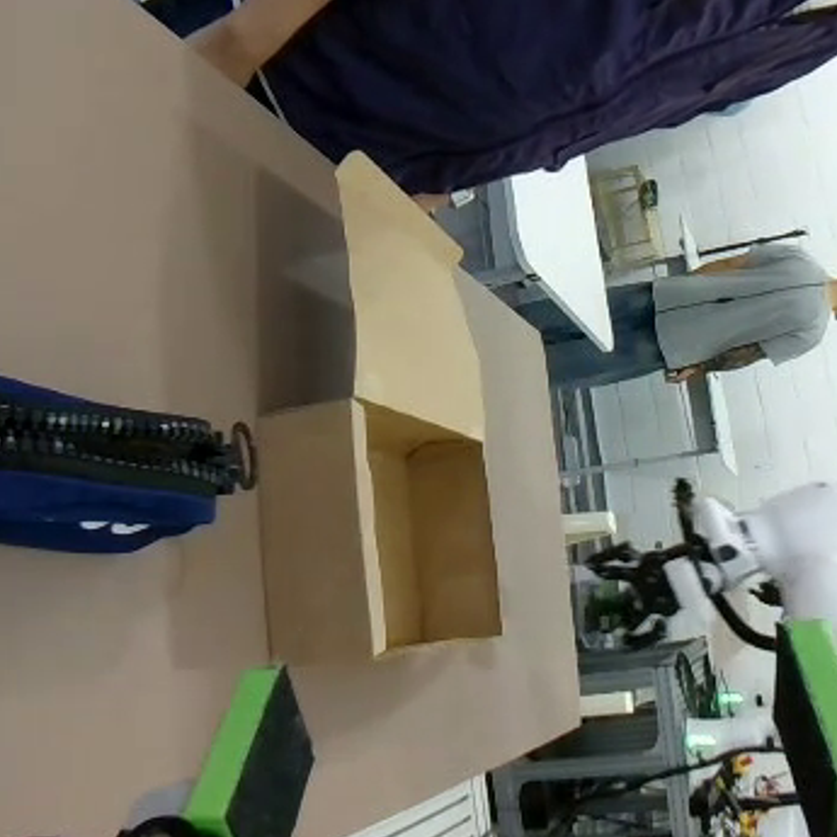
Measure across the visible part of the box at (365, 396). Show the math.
True span ≈ 40.9 cm
Edge pixels: (345, 161), (387, 655)
Span in the image = √((387 - 345)² + (655 - 161)²) = 496 px
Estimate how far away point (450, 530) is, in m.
0.815
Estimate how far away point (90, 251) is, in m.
0.481
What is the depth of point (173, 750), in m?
0.475
